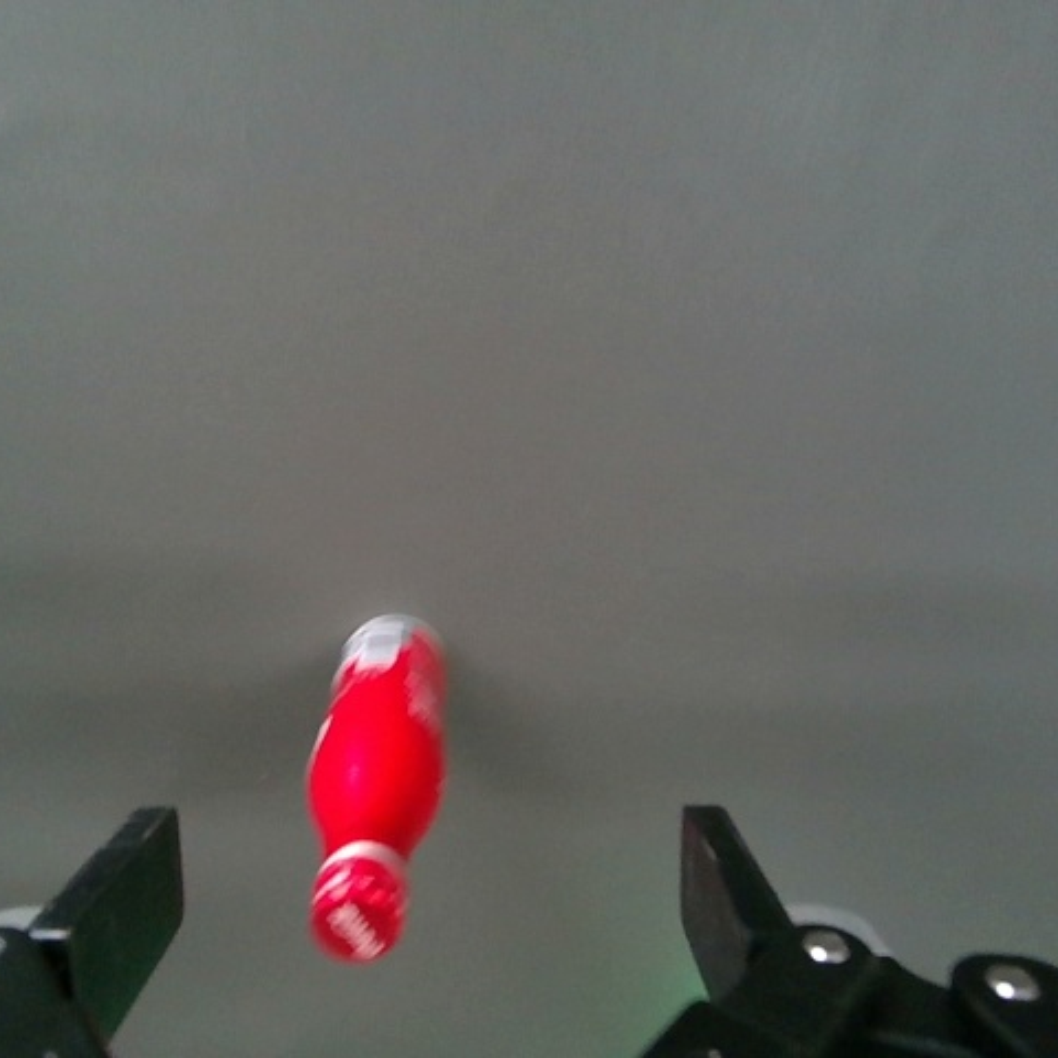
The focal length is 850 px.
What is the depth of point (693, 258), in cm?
38.1
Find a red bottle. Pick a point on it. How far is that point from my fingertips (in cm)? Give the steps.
Where the fingertips would meet: pixel (421, 822), depth ~ 15.5 cm
Red bottle: pixel (380, 750), depth ~ 31.6 cm
Forward = object depth - fingertip depth = 31.6 - 15.5 = 16.1 cm
Right of the fingertips ~ -2.5 cm
Down from the fingertips ~ 2.9 cm
Distance = sqrt(forward**2 + right**2 + down**2) = sqrt(16.1**2 + (-2.5)**2 + 2.9**2) = 16.5 cm
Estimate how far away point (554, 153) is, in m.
0.365
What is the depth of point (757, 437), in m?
0.406
